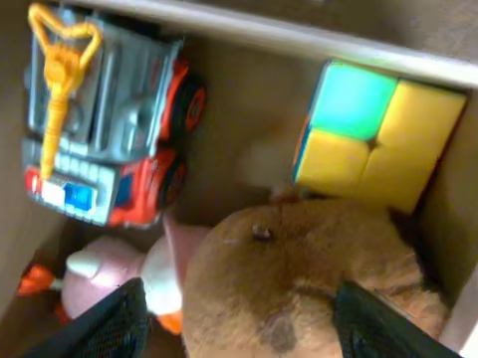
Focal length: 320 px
Suppose the image were accidentally flipped horizontally. Would the pink toy at pixel (109,263) then show up to the left or right of the brown plush toy at pixel (279,255)? -> Right
To bring the brown plush toy at pixel (279,255) horizontally closer to the toy truck, is moving it leftward in the image the wrong way? -> No
With 12 o'clock as straight ahead, which is closer to the direction of the toy truck for a viewer at the camera looking where it looks: 3 o'clock or 9 o'clock? -> 9 o'clock
To get the pink toy at pixel (109,263) closer to the gripper, should someone slide it right or left in the camera image? -> Right
To make 'the toy truck is ___ the camera than the pink toy at pixel (109,263)' true, which would you put in the blank, closer to or farther from? -> Closer to
